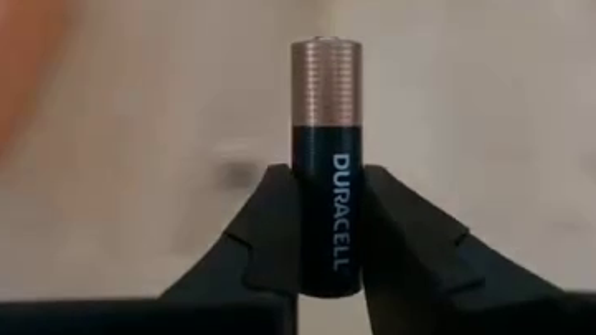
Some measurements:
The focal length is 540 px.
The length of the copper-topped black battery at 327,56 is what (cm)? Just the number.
4.4

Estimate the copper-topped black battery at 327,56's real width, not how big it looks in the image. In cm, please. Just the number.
1.2

